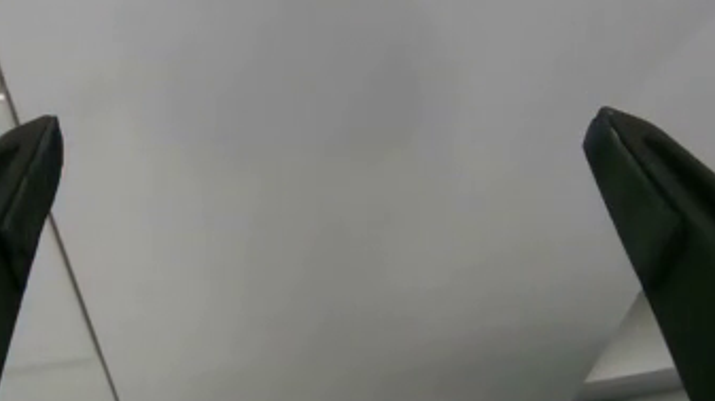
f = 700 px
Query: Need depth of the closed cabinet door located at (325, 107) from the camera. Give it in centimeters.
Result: Looks like 32.8 cm.
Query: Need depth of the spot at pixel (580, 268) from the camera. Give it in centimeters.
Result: Looks like 49.0 cm.
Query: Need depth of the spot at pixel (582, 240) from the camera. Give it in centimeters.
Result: Looks like 46.6 cm.
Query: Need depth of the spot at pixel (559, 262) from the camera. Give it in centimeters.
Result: Looks like 47.6 cm.
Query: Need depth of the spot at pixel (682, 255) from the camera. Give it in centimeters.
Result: Looks like 11.1 cm.
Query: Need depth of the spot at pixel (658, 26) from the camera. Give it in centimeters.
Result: Looks like 34.5 cm.
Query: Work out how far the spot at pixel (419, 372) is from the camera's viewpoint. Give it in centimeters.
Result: It's 54.5 cm away.
